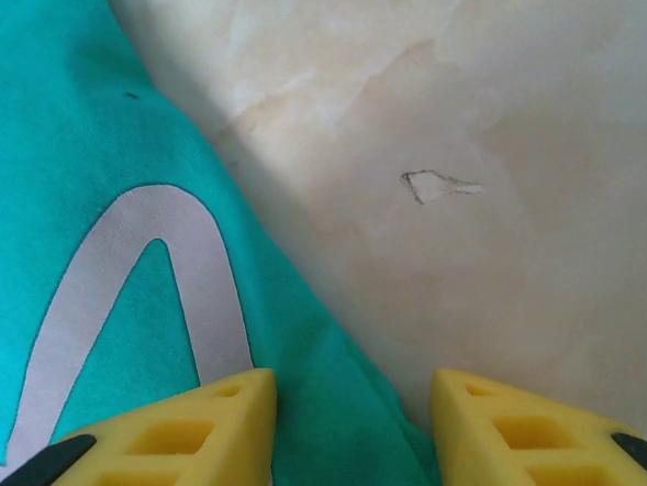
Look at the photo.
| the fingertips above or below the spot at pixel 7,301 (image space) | below |
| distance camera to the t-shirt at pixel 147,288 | 10 cm |
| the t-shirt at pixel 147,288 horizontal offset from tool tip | left 5 cm |
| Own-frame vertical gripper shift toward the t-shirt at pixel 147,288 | up |
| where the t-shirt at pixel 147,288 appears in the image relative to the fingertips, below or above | above |
